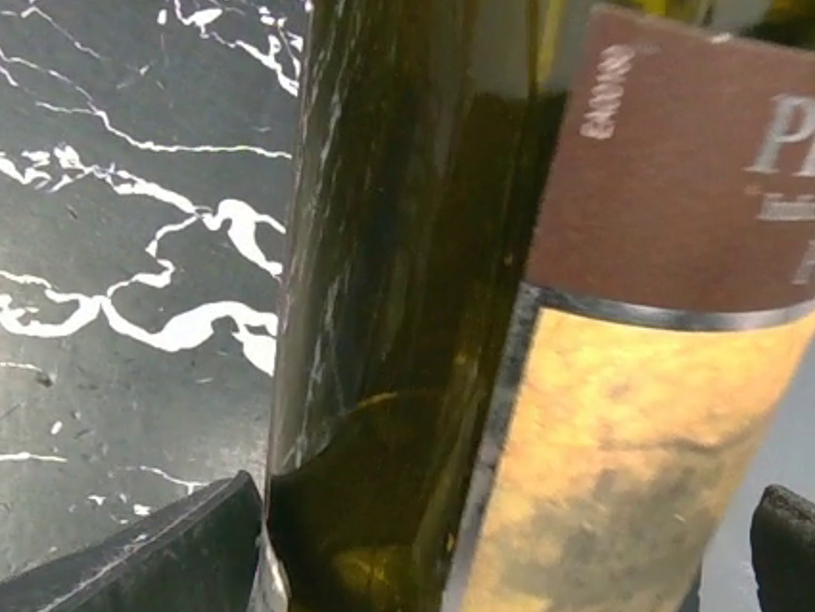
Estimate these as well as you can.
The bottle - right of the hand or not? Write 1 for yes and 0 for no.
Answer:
1
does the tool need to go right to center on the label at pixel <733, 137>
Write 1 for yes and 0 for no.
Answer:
1
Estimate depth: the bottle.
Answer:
2.9 in
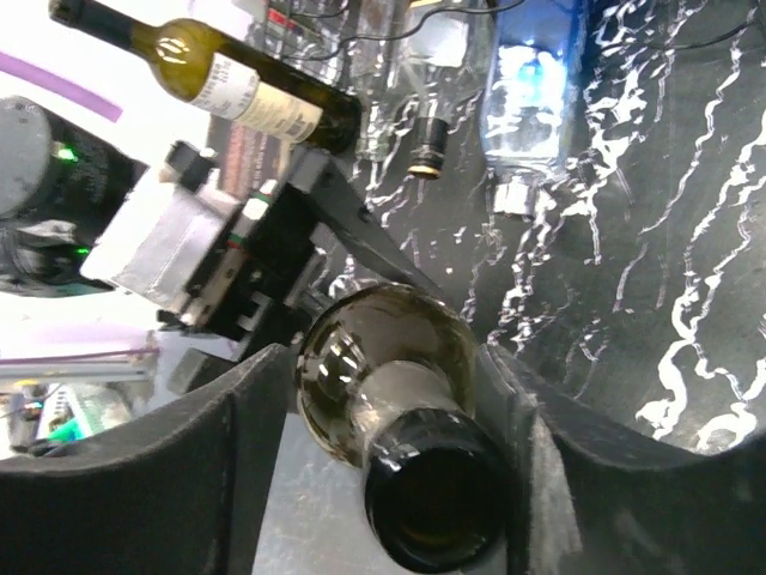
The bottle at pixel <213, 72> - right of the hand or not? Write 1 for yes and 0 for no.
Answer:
0
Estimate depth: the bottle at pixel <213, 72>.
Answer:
18.3 in
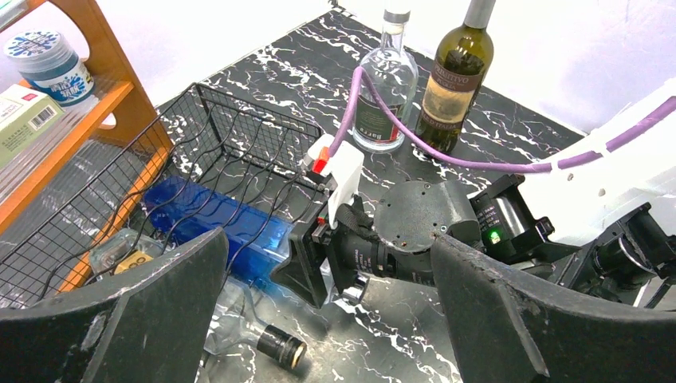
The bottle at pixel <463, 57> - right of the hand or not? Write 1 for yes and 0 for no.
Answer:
1
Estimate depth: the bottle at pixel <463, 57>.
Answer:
17.3 in
